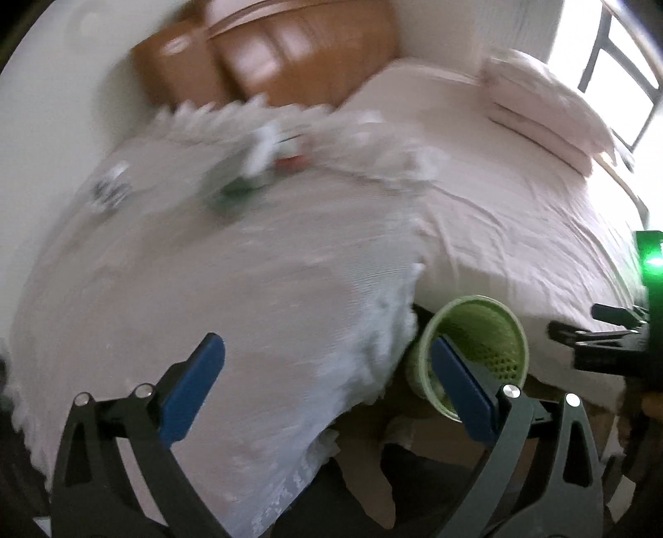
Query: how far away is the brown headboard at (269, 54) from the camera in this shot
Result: 0.456 m.
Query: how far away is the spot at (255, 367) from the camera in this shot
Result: 0.175 m.
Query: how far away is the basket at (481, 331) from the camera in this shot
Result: 0.556 m.
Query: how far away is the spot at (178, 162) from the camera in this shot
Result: 0.296 m.
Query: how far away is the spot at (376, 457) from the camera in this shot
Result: 0.768 m.
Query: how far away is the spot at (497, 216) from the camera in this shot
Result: 0.592 m.
